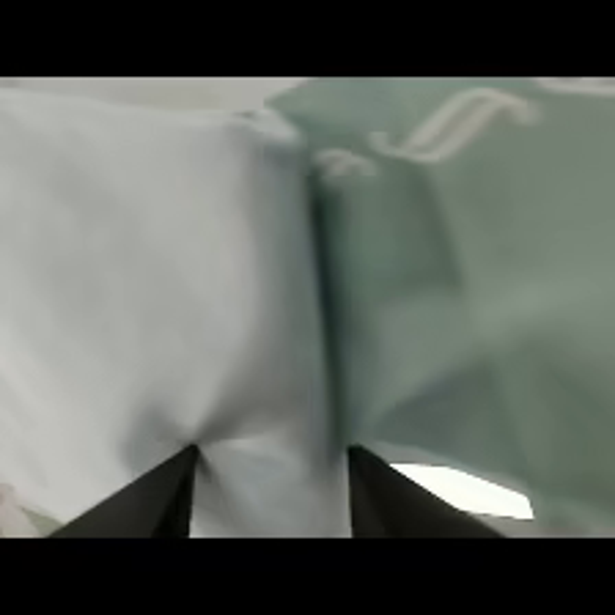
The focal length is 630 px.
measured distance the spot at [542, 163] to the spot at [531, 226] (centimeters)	1.2
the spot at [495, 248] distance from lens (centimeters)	12.7
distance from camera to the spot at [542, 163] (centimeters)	11.3
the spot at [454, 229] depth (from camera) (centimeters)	13.1
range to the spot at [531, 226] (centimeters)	11.9
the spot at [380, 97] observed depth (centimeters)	12.8
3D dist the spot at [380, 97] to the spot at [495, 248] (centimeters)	3.9
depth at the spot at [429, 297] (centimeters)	14.4
